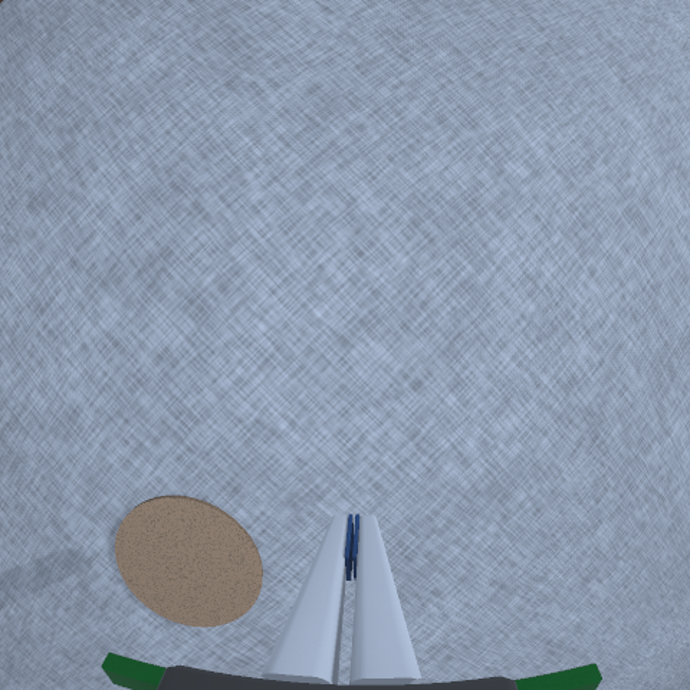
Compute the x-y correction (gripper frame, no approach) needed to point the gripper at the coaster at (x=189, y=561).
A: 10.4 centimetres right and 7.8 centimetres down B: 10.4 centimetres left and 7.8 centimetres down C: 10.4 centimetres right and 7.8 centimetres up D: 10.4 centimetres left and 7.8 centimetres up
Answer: B
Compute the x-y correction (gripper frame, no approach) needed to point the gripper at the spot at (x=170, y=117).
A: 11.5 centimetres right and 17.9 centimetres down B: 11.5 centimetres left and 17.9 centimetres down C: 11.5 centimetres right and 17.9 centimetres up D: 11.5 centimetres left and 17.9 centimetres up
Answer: D
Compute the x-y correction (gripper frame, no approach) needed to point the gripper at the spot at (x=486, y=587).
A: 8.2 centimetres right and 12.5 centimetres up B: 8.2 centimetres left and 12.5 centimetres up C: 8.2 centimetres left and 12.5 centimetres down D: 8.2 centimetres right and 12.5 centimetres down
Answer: D
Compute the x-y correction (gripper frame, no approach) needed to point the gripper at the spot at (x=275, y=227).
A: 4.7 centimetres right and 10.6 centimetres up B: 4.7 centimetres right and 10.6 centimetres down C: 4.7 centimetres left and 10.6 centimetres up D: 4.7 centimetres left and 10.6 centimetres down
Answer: C
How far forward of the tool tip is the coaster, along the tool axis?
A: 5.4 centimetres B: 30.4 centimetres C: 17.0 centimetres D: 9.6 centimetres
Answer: A
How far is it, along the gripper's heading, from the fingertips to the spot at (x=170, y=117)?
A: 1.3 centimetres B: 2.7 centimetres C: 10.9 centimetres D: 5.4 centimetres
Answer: C
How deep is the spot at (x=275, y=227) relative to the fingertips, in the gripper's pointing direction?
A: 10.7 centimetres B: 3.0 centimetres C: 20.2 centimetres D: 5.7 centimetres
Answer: A
